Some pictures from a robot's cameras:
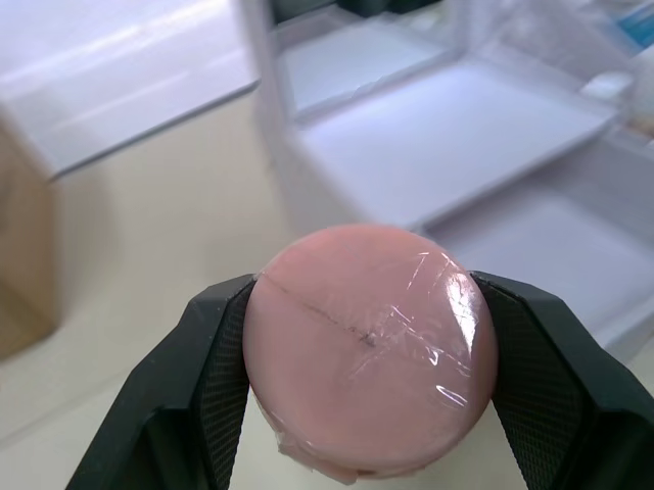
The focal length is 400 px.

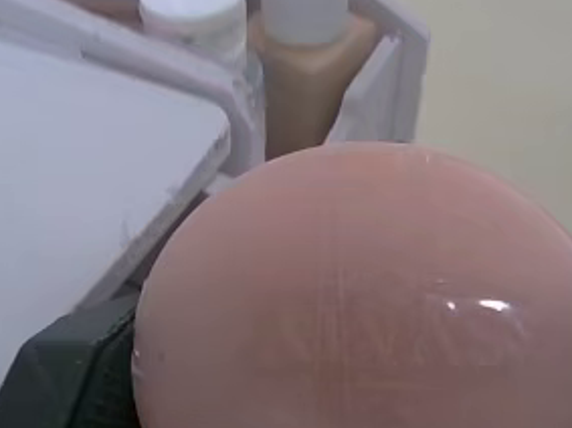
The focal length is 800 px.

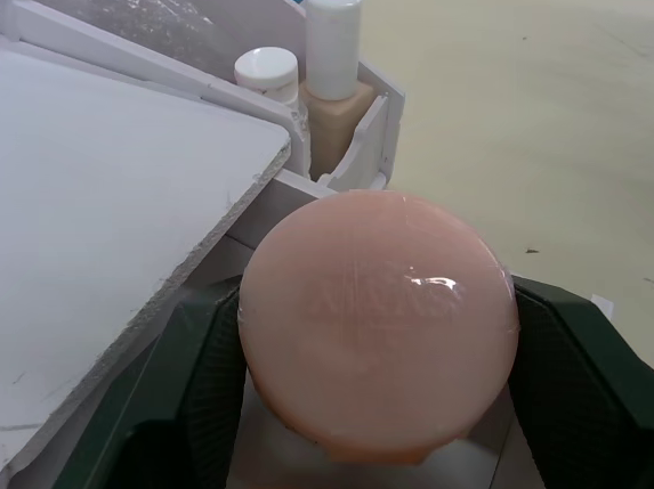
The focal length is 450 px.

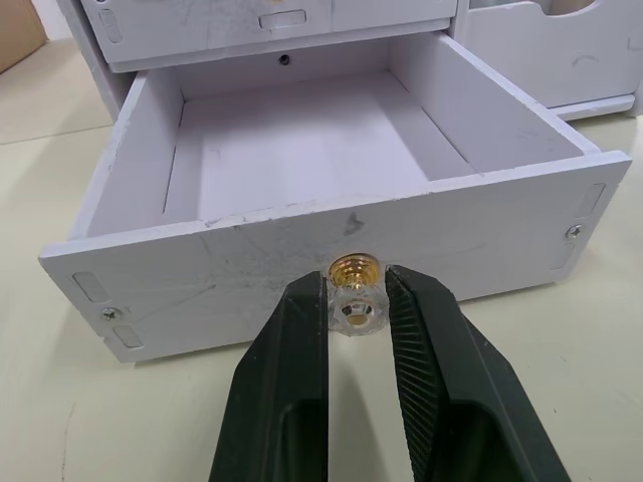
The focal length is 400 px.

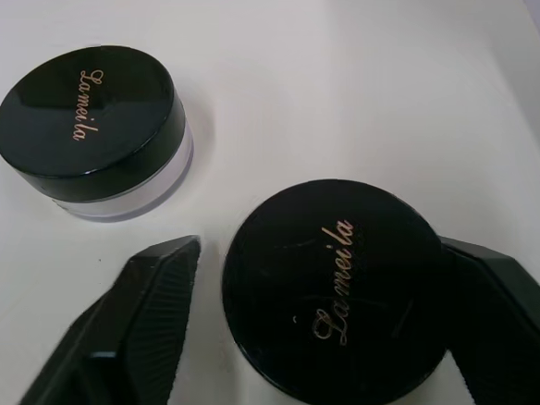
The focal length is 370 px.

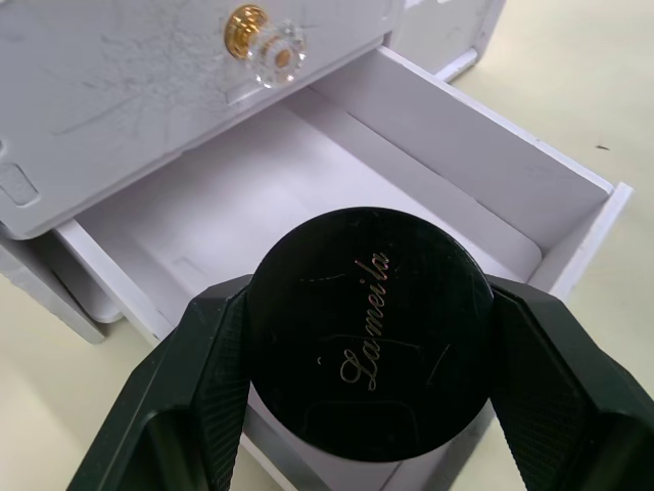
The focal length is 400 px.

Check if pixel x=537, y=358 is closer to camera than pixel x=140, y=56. yes
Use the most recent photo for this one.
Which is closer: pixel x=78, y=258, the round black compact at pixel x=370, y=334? round black compact at pixel x=370, y=334
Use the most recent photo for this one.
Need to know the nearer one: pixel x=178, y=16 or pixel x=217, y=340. pixel x=217, y=340
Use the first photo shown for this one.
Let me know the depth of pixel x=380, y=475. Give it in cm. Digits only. 7.0
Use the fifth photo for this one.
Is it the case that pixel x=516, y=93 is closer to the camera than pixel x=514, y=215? no
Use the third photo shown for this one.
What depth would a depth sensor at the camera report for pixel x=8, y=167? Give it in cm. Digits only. 11.6
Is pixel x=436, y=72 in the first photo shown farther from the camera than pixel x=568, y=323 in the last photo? yes
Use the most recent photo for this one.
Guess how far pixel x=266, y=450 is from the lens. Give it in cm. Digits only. 9.1
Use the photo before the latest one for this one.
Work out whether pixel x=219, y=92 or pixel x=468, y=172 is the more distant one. pixel x=219, y=92
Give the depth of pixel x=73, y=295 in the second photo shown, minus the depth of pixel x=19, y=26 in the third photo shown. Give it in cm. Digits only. -4.3
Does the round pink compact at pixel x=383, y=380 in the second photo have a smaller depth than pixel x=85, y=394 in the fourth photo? yes
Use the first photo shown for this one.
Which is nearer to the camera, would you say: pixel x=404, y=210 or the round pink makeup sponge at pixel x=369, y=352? round pink makeup sponge at pixel x=369, y=352
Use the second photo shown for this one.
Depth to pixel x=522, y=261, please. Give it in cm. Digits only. 8.8
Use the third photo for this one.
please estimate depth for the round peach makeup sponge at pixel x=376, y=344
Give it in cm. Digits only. 8.0
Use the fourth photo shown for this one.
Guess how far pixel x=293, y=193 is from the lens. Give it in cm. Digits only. 17.1
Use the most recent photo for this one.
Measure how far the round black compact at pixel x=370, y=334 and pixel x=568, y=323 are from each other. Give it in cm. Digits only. 3.3
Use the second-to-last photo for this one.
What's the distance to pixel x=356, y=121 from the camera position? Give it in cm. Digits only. 13.5
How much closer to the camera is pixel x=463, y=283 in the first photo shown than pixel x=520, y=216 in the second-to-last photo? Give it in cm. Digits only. 2.9
